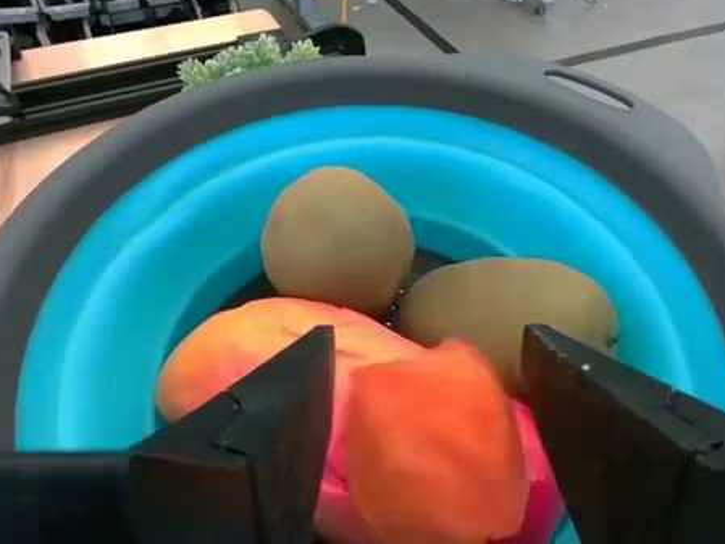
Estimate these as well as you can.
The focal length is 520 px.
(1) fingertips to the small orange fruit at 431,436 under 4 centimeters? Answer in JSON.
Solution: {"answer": true}
